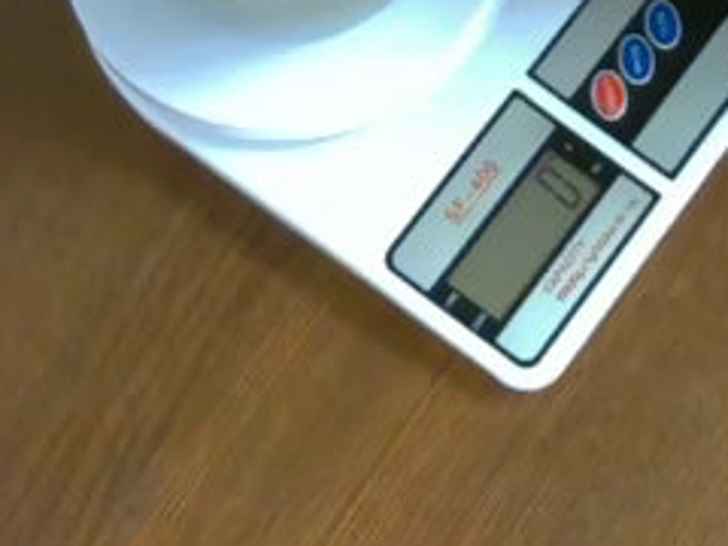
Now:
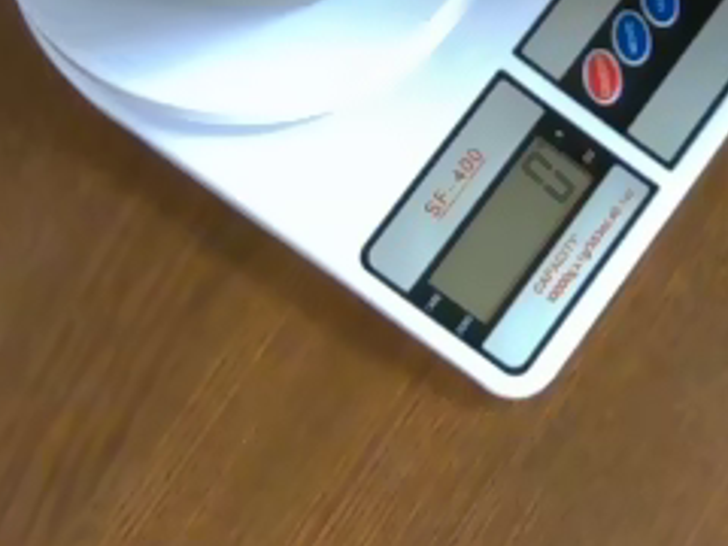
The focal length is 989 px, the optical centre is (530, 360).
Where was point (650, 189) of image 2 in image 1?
[653, 197]
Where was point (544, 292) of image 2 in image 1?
[553, 292]
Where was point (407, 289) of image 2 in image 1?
[428, 288]
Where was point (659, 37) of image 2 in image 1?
[662, 59]
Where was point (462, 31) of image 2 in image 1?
[480, 54]
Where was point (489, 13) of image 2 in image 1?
[505, 38]
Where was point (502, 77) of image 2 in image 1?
[516, 95]
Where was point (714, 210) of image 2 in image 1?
[715, 217]
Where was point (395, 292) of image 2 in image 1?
[416, 291]
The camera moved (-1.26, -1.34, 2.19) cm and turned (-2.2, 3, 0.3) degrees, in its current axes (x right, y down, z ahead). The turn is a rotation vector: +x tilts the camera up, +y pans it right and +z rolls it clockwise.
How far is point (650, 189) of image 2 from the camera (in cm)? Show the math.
Match in image 1: (653, 197)
Lens distortion: small
With the camera's turn undone = (653, 197) rotated by (2.2, -3, -0.3) degrees = (600, 158)
Disparity in x = 600 - 650 = -50 px
Pixels from centre = 600 - 530 = 70 px
Depth = (focal length * move right - pixels from centre * move ahead) / disparity = (989 * (-1.26) - 70 * 2.19) / (-50) = (-1246.14 - 153.3) / (-50) = -1399.44 / (-50) = 28.0 cm
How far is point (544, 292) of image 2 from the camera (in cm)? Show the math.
Match in image 1: (553, 292)
Lens distortion: small
With the camera's turn undone = (553, 292) rotated by (2.2, -3, -0.3) degrees = (501, 254)
Disparity in x = 501 - 544 = -43 px
Pixels from centre = 501 - 530 = -29 px
Depth = (focal length * move right - pixels from centre * move ahead) / disparity = (989 * (-1.26) - (-29) * 2.19) / (-43) = (-1246.14 - (-63.51)) / (-43) = -1182.63 / (-43) = 27.5 cm
